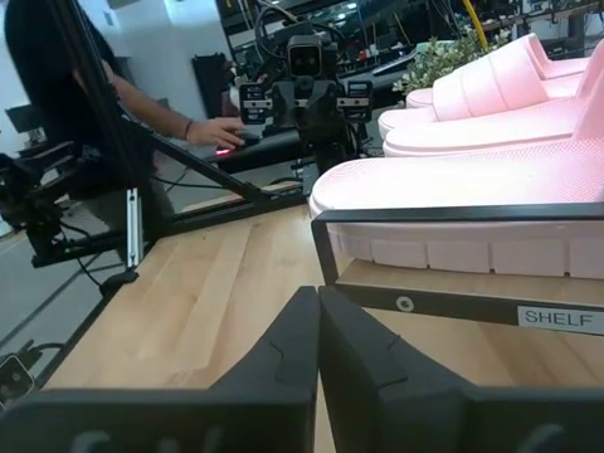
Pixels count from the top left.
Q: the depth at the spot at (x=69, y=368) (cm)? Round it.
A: 45 centimeters from the camera.
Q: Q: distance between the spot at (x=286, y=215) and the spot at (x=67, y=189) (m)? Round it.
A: It's about 0.48 meters.
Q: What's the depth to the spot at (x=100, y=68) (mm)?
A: Depth: 684 millimeters.
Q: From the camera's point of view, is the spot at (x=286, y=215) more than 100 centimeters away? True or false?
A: False.
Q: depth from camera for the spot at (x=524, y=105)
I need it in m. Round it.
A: Depth: 0.29 meters.
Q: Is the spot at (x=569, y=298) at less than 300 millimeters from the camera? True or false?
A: True.
